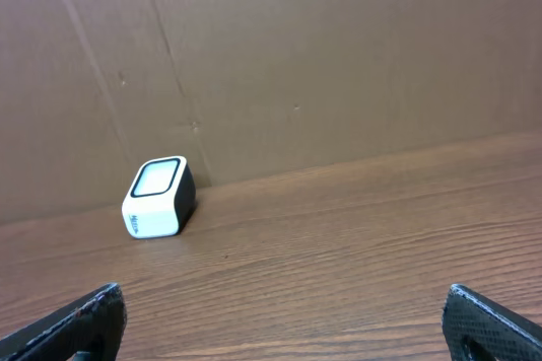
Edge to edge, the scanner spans 11.5cm.
